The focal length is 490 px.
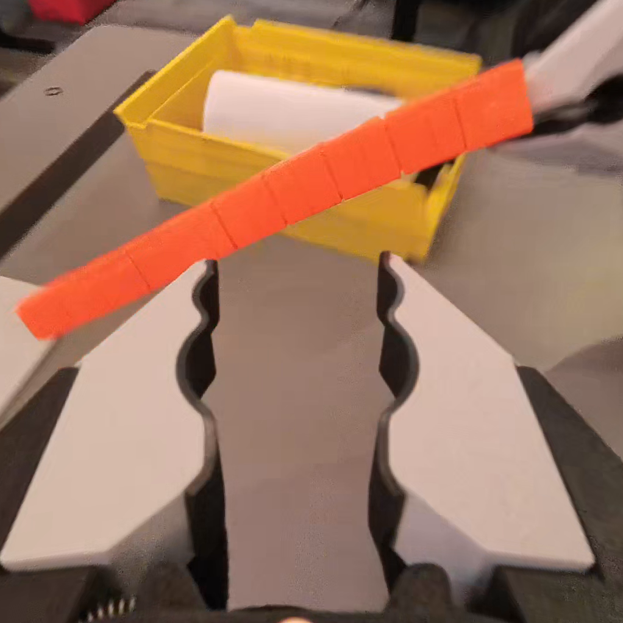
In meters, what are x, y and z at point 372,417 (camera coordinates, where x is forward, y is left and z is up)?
(0.366, -0.044, -0.079)

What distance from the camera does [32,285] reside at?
0.43 metres

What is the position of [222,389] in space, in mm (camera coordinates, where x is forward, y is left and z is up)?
(377, 69, -60)

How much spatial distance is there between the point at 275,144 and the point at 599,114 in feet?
0.95

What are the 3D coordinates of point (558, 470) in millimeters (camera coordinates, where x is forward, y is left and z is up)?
(73, -36, -23)

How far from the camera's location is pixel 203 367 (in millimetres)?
105

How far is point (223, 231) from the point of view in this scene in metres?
0.17

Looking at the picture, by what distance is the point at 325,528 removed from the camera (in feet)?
1.04

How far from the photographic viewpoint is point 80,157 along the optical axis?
0.55 meters

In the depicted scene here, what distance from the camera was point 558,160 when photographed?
17.0 centimetres

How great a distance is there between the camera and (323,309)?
427 millimetres

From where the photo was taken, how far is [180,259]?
0.592 ft

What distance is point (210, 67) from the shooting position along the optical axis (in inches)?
21.03
